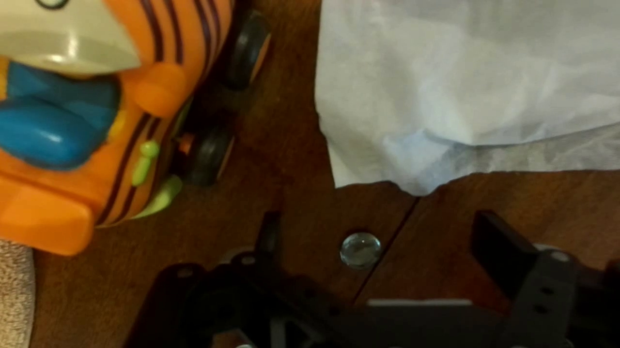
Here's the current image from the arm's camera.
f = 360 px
Between the white cloth seen at (450, 87) and the wooden table seen at (300, 194), which is at greater depth? The wooden table.
Between the point at (102, 259) and the orange striped toy car seen at (131, 116), which is at greater depth? The point at (102, 259).
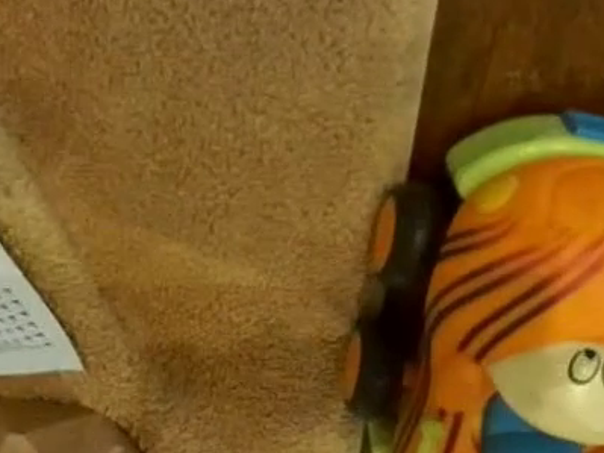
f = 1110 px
Between the purple-striped orange plastic toy car seen at (550, 271) and the point at (206, 431), which is at greater depth? The point at (206, 431).
Between the point at (600, 209) and the point at (235, 171), which is at greater depth? The point at (235, 171).
